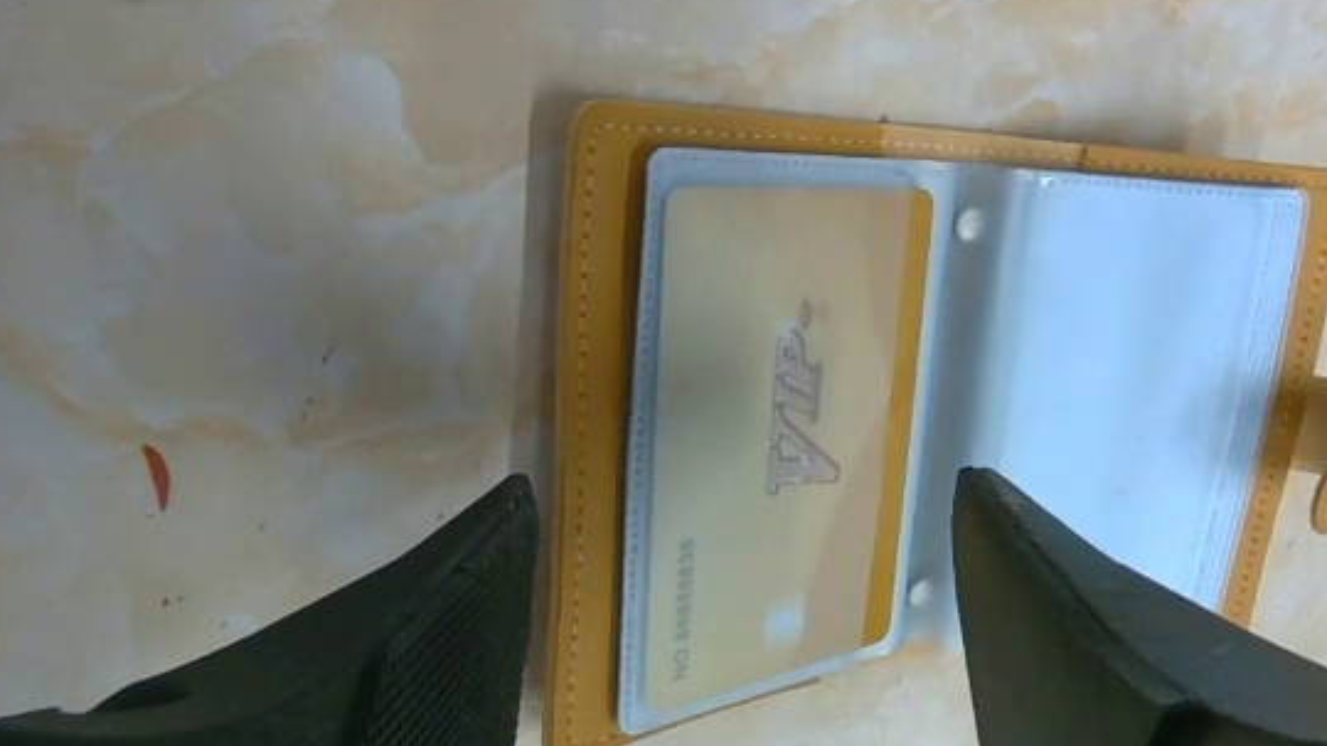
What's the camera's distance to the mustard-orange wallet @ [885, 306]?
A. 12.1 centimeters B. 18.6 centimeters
B. 18.6 centimeters
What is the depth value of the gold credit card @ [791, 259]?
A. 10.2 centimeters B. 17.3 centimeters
B. 17.3 centimeters
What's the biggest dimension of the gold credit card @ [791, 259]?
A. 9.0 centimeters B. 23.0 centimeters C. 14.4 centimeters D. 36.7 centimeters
A. 9.0 centimeters
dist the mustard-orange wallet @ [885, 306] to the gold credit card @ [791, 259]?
2.2 centimeters.
